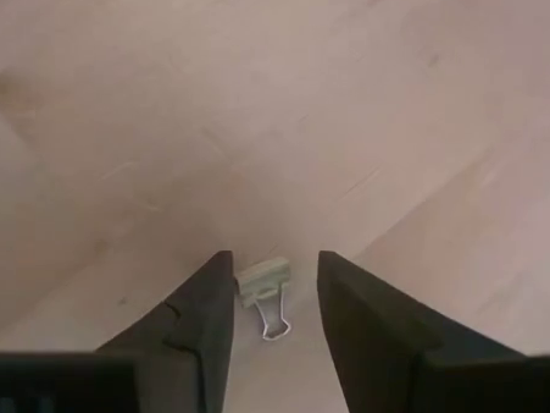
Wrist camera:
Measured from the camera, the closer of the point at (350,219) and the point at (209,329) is the point at (209,329).
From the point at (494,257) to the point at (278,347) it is 8.0 cm.
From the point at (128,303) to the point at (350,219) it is 6.7 cm.
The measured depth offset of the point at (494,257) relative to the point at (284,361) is 2.1 cm.
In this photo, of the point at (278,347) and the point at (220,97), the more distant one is the point at (278,347).
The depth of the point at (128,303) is 10.3 cm.
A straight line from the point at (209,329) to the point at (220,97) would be 5.7 cm long.
